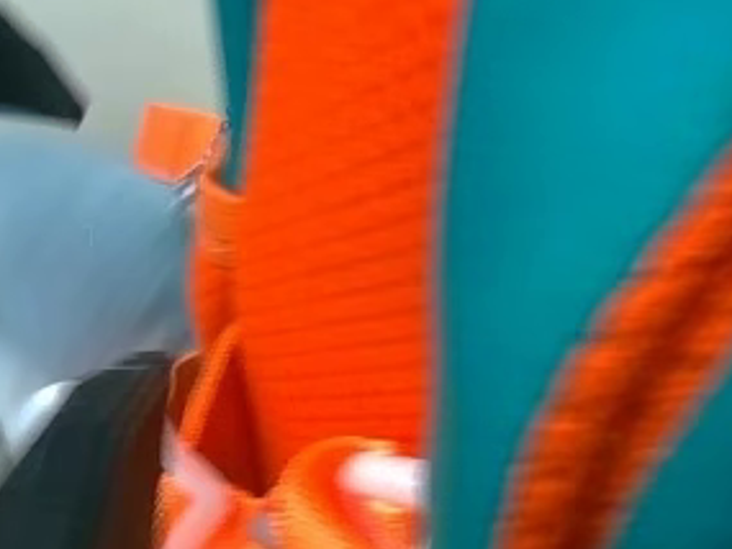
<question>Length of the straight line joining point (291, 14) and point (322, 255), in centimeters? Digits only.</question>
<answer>3.5</answer>
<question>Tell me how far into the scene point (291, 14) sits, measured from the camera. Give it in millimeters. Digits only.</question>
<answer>140</answer>
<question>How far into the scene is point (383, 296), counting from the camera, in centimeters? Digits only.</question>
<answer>14.4</answer>
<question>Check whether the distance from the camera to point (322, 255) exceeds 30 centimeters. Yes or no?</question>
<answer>no</answer>
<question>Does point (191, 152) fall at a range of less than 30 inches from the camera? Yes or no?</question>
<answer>yes</answer>
